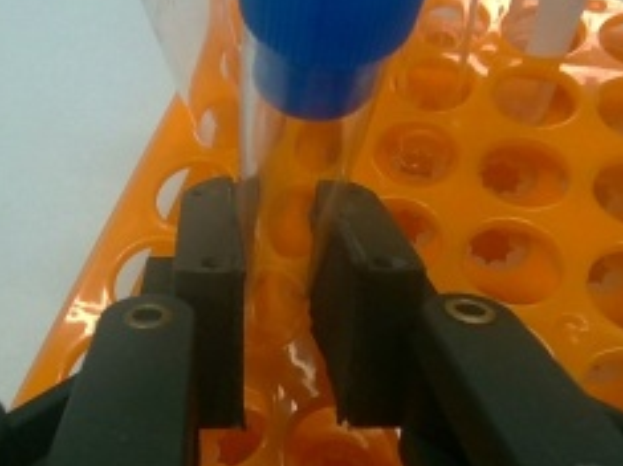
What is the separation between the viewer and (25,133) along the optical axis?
8.08 inches

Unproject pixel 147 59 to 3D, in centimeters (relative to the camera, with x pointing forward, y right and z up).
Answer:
(22.3, -6.6, 6.9)

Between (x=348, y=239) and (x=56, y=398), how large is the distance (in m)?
0.043

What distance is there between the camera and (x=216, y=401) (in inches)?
2.97

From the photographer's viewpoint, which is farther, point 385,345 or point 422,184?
point 422,184

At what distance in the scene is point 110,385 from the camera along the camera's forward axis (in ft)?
0.192

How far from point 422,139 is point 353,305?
0.222ft

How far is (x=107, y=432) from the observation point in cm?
5.2

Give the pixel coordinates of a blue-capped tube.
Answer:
(319,62)

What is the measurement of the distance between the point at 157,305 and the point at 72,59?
0.190 meters

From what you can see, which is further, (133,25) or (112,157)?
(133,25)

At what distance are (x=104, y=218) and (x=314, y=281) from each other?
116mm

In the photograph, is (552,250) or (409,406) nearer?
(409,406)

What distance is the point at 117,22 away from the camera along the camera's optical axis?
0.774 feet

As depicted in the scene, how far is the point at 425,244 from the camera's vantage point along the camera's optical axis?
122 millimetres

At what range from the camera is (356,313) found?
0.077 metres

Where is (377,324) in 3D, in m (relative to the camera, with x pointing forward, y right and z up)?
(0.077, 0.008, -0.012)

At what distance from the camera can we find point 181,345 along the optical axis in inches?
2.58
